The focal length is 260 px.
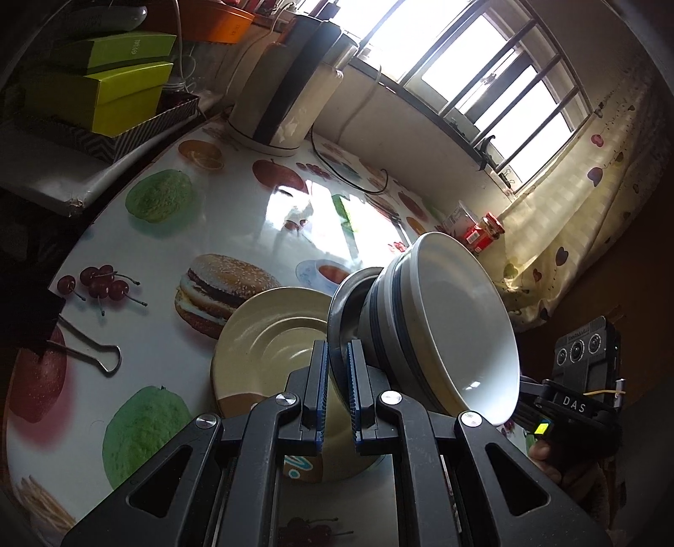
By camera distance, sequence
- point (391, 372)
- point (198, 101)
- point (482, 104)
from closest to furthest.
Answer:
point (391, 372) < point (198, 101) < point (482, 104)

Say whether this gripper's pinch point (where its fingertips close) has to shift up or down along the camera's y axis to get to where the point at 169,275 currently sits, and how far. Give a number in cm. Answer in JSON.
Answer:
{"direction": "up", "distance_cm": 4.0}

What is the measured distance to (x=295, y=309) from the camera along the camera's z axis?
197 millimetres

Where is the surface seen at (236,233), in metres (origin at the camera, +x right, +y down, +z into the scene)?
(-0.101, -0.050, 0.247)

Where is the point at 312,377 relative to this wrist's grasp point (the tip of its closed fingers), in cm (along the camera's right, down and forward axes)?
(-0.8, 0.0, -4.0)

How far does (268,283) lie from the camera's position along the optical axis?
234 millimetres

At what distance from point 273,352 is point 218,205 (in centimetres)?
17.7

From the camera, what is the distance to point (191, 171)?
256mm

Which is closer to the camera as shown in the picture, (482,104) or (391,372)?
(391,372)

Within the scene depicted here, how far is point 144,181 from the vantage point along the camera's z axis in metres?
0.209

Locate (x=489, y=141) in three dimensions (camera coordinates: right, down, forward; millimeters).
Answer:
(495, -453, 631)

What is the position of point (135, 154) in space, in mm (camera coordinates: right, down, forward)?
(-260, -167, 230)

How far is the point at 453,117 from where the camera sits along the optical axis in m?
0.574

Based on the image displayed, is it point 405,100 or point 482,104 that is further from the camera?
point 482,104

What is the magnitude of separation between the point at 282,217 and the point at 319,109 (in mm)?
229

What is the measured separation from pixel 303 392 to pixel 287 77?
1.076 ft

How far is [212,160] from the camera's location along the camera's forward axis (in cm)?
29.0

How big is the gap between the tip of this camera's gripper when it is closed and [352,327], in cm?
1.5

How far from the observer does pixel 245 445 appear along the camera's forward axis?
0.055 m

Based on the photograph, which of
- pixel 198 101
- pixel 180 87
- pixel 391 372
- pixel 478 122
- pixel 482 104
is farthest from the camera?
pixel 478 122

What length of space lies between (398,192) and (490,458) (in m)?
0.638

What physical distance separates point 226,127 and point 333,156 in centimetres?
24.9

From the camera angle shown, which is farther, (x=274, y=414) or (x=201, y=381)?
(x=201, y=381)

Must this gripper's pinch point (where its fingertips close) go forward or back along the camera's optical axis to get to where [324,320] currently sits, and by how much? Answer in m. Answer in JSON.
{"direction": "forward", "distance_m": 0.079}

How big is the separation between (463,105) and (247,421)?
88.4cm

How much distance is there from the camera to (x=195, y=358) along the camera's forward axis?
160 millimetres

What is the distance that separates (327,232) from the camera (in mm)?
334
